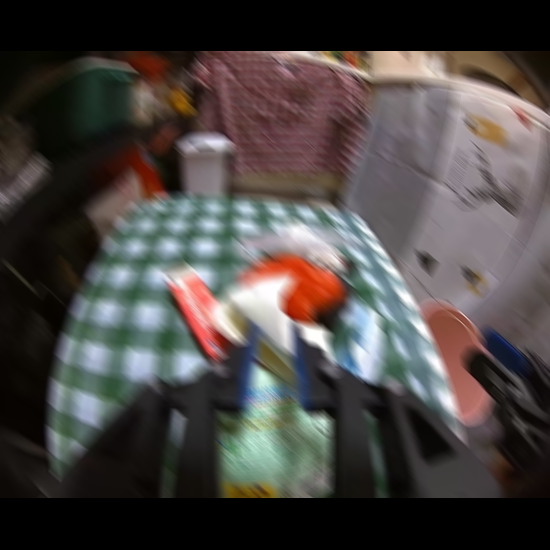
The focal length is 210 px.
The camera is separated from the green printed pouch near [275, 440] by 110 millimeters.
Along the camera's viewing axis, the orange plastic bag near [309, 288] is 169 millimeters out.
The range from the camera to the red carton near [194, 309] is 189 millimeters.
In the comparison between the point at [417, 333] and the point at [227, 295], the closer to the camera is the point at [227, 295].
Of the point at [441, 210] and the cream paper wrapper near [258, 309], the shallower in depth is the cream paper wrapper near [258, 309].
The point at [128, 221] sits 306 millimeters from the camera.
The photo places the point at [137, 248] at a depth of 266 millimeters.
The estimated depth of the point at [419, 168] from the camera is 497 millimeters.
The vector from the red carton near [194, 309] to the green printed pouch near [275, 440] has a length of 135 millimeters.
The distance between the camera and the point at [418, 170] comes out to 503 millimeters.
